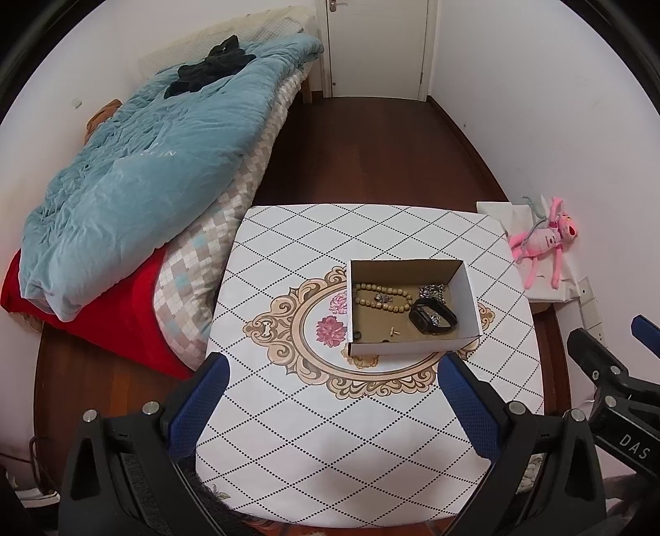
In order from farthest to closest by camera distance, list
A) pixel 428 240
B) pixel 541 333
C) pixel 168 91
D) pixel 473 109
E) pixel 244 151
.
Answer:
pixel 473 109
pixel 168 91
pixel 541 333
pixel 244 151
pixel 428 240

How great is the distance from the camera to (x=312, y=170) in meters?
1.242

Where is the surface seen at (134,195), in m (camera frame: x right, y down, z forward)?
(-0.356, -0.153, 0.334)

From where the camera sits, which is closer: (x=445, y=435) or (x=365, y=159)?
(x=445, y=435)

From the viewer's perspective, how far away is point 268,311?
0.388m

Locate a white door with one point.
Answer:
(375, 46)

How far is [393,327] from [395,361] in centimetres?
5.0

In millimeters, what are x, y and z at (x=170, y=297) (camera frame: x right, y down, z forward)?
(-280, 31, 374)

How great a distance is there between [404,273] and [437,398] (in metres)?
0.192

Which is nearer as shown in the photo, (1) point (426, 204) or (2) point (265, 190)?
(1) point (426, 204)

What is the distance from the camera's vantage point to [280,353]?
0.355 metres

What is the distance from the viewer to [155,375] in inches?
29.38

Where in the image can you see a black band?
(434,318)

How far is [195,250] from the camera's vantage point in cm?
42.8

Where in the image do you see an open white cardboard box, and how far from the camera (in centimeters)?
(413, 347), 31.0 centimeters

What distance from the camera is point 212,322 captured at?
422 millimetres

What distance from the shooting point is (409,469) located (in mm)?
262

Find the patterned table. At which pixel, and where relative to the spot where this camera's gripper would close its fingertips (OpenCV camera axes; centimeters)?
(330, 433), offset (-0.2, 17.1, 16.6)

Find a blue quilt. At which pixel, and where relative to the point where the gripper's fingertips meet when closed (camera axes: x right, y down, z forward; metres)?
[136,165], offset (-0.394, -0.267, 0.226)

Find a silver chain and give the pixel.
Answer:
[432,291]

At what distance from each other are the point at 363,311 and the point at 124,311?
435mm

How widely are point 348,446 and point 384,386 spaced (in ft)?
0.325

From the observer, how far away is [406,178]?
119.6 centimetres
